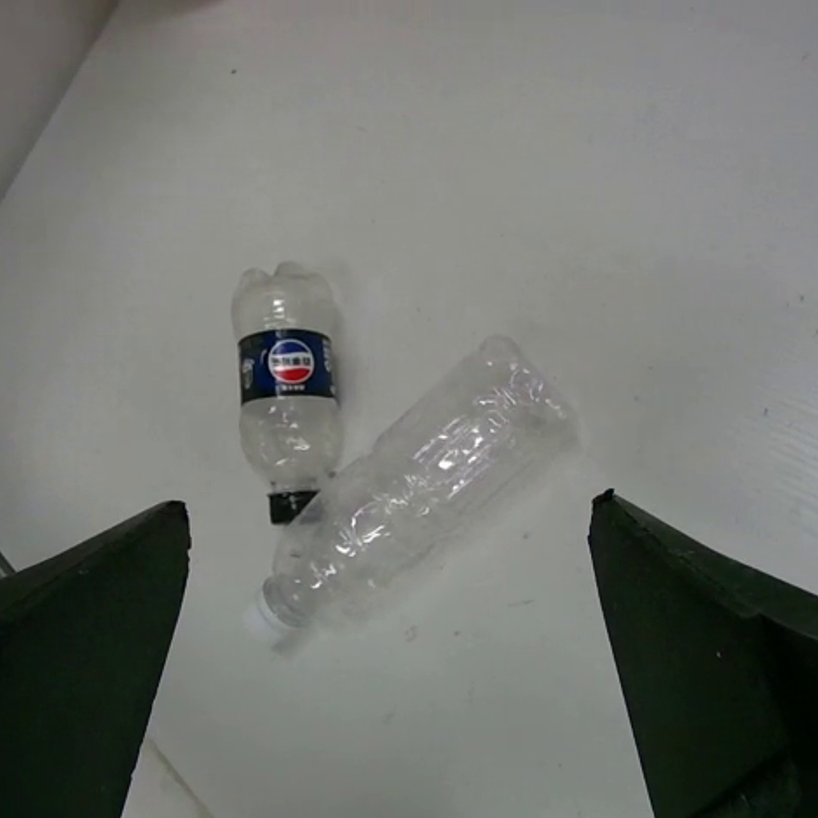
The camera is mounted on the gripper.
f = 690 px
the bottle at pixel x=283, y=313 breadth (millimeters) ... 55
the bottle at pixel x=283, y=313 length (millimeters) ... 151
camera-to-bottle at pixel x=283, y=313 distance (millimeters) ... 410
